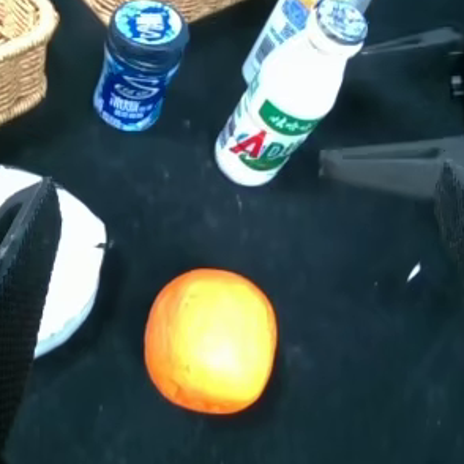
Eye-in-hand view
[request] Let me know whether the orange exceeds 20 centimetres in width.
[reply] Nope.
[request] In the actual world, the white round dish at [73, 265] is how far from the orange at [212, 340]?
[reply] They're about 8.7 centimetres apart.
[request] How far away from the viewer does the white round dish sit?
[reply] Maybe 27.7 centimetres.
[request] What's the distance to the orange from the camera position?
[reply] Close to 24.9 centimetres.
